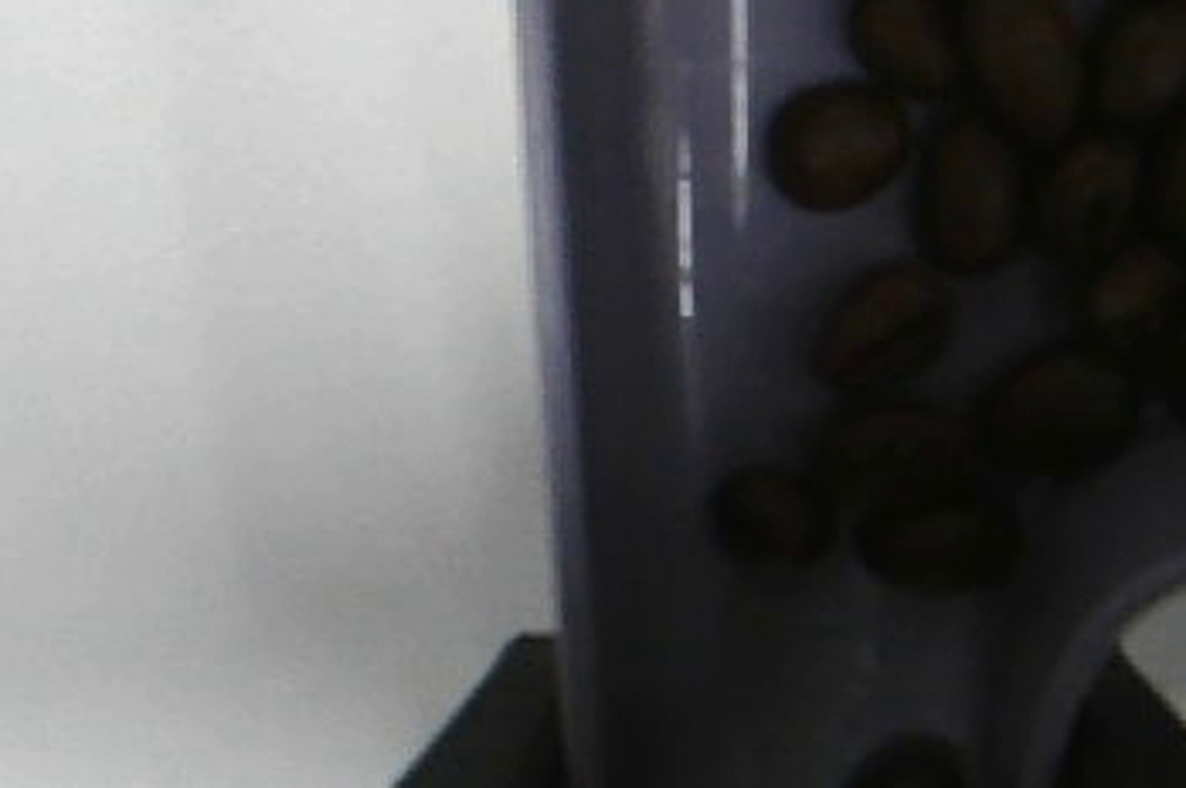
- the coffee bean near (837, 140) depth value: 12.4 cm.
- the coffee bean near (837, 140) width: 1.0 cm.
